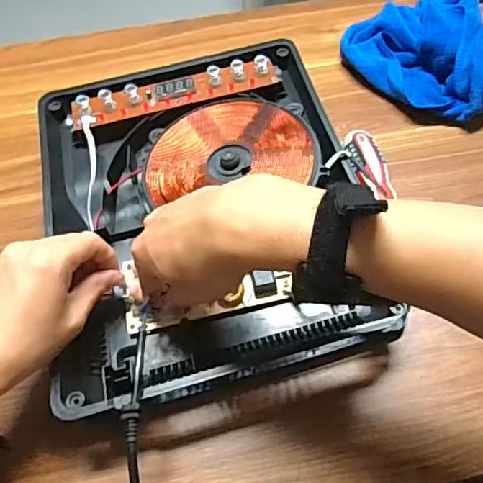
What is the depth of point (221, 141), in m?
0.44
